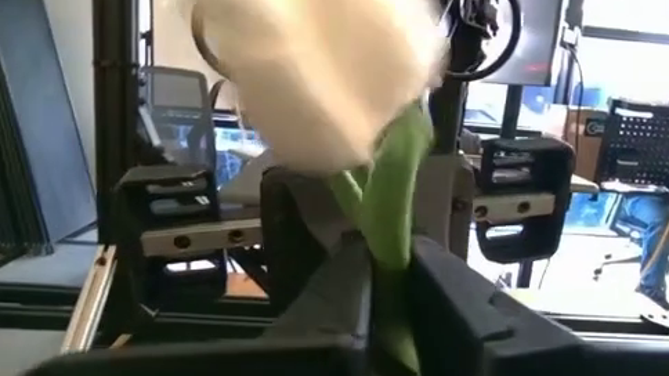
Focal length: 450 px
[INFO] less depth (point 665,38 vs point 169,105): point 169,105
[INFO] further back: point 543,159 or point 199,114: point 199,114
[INFO] distance from camera to point 527,296 (centimeters): 66
[INFO] true distance point 527,296 to point 543,159 (centimeters): 53
[INFO] point-to-point distance point 662,152–point 199,114 (centimeters): 234
[INFO] range to point 662,152 (centimeters): 204
[INFO] point 636,3 z distance from camera (centimeters): 321
[INFO] range point 169,105 to point 665,38 (centimeters): 356
